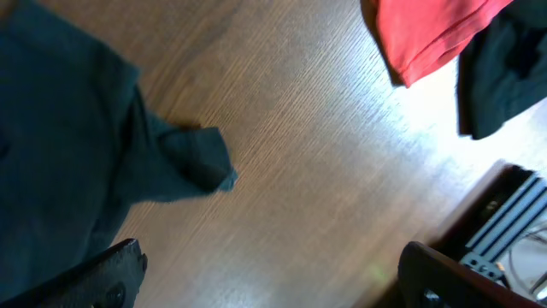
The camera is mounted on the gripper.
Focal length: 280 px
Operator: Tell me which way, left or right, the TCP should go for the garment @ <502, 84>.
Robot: Right
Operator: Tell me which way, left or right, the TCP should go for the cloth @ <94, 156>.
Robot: Left
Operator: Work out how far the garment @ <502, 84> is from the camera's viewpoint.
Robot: About 9.8 inches
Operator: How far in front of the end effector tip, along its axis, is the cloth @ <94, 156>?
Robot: About 2.9 inches
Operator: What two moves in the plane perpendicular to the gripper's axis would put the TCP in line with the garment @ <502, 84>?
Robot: 8.2 inches right / 1.0 inches up
